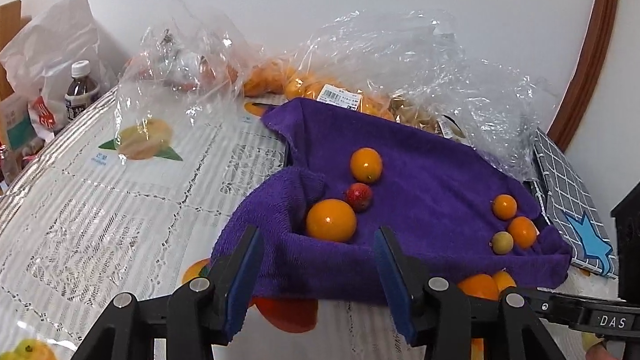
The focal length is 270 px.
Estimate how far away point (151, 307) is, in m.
0.06
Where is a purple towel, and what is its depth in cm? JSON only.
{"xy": [410, 157], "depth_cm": 33.7}
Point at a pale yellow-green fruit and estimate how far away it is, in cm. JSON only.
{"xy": [502, 242], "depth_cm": 21.9}
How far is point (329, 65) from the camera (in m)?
0.39
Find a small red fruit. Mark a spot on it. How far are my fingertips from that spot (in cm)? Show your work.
Where the fingertips would meet: pixel (318, 233), depth ≈ 13.1 cm
Small red fruit: pixel (359, 196), depth ≈ 21.9 cm
Ahead = object depth − fingertip depth = 21.9 − 13.1 = 8.8 cm
Right of the fingertips ≈ 3.4 cm
Down from the fingertips ≈ -0.7 cm
Total distance = √(ahead² + right² + down²) = √(8.8² + 3.4² + (-0.7)²) = 9.5 cm
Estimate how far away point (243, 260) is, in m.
0.09
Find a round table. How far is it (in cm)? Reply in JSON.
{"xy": [102, 230], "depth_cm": 13.9}
